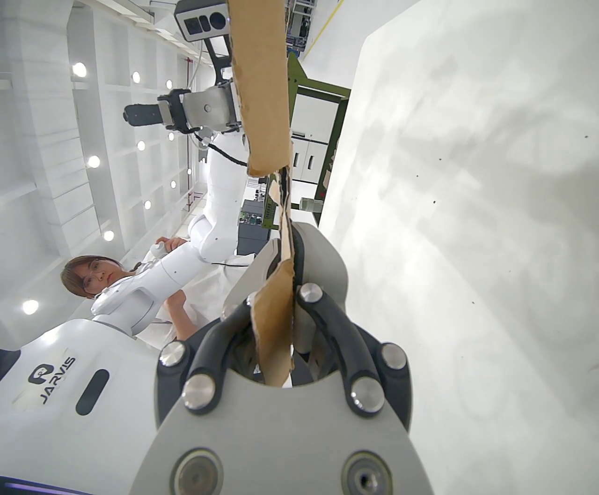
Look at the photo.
<question>Tell me if the spot at pixel 432,387 is beyond 50 centimeters from the camera. Return a boolean.</question>
<answer>false</answer>
<question>Is the spot at pixel 342,55 nearer the camera than the spot at pixel 434,417, or is it the reverse?</question>
<answer>spot at pixel 434,417</answer>
<question>Estimate how far from the lens the spot at pixel 226,198 is. (Unit: cm) Number only.</question>
<answer>47.4</answer>
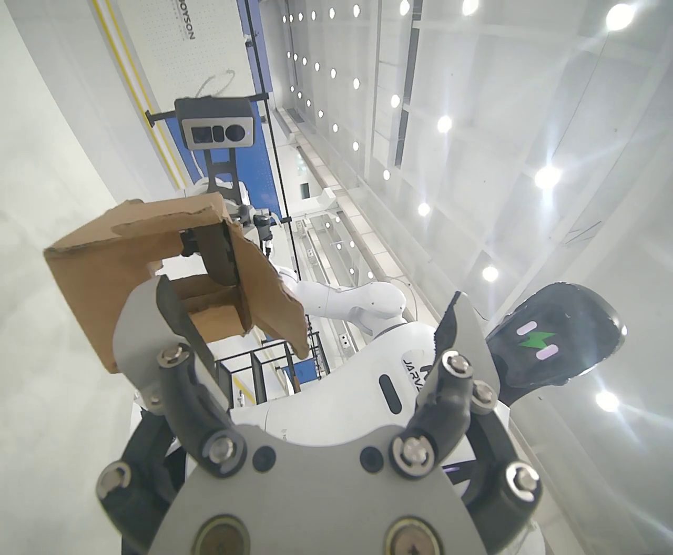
<question>Tell me if the spot at pixel 115,203 is beyond 95 centimeters from the camera. Return a boolean.</question>
<answer>false</answer>
<question>Is the spot at pixel 557,259 nearer the camera than the spot at pixel 122,324, or is it the reverse?</question>
<answer>spot at pixel 122,324</answer>
<question>Estimate how far from the lens the spot at pixel 358,33 is. (Unit: cm) Number only.</question>
<answer>462.5</answer>
